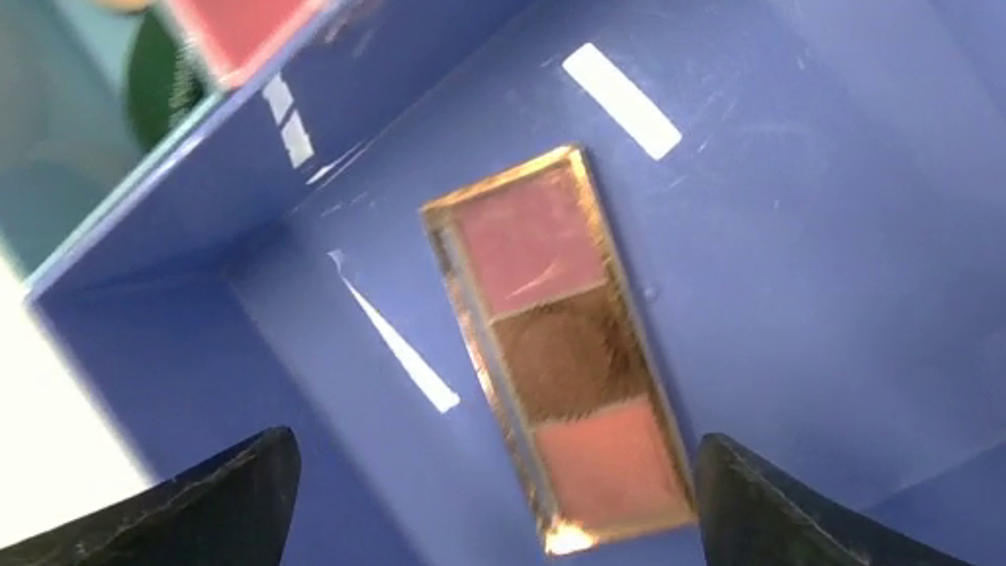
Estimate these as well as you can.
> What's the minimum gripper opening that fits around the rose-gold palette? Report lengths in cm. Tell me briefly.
4.7 centimeters wide.
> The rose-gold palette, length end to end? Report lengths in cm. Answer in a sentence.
That's around 10.5 centimeters.
